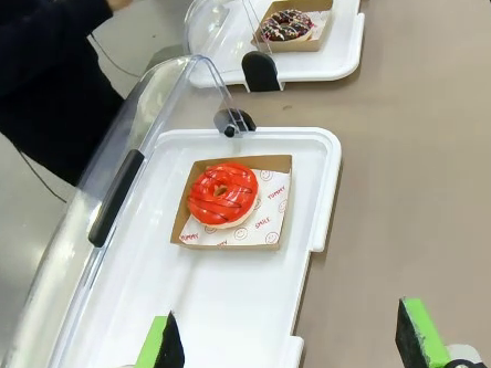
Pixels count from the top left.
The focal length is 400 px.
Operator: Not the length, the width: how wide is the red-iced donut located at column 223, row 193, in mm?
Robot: 87 mm
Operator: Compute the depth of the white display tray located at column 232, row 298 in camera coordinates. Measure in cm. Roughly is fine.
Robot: 45 cm
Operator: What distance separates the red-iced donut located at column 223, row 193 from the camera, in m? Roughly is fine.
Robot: 0.50 m
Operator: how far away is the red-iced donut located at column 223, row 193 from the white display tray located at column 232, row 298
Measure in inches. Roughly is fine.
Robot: 5 in
